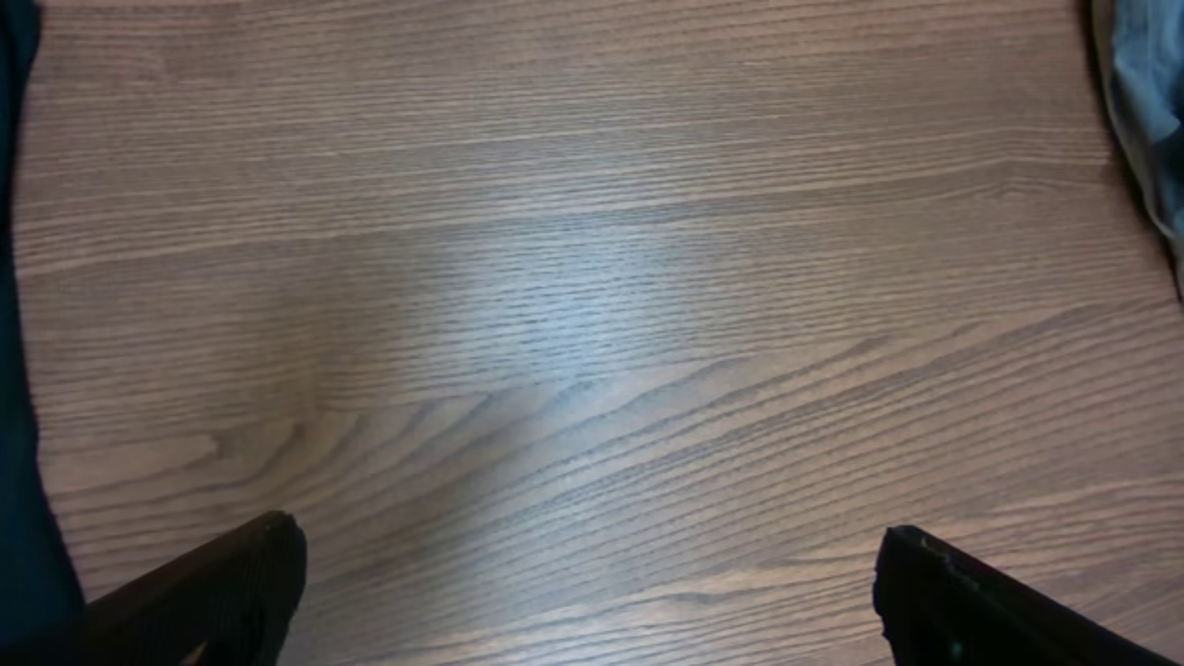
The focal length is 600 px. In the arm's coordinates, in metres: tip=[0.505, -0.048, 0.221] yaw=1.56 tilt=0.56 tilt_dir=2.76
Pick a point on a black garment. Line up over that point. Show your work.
Black garment: pixel (39, 583)
Spot straight below the gripper: (494, 423)
Offset right in the picture ≈ -0.198 m
Offset up in the picture ≈ -0.070 m
Picture right, in the arm's axes = (cos(yaw), sin(yaw)) = (cos(1.56), sin(1.56)) = (0.011, 1.000)
Picture up, in the arm's axes = (-sin(yaw), cos(yaw)) = (-1.000, 0.011)
Move = offset right * picture right + offset up * picture up = -0.198 * (0.011, 1.000) + (-0.070) * (-1.000, 0.011) = (0.068, -0.199) m
New position = tip + move = (0.505, -0.048) + (0.068, -0.199) = (0.573, -0.247) m
Length of the move = sqrt(0.068^2 + (-0.199)^2) = 0.210 m
Lined up to begin with (within 0.02 m)? 0.210 >= 0.02, so no
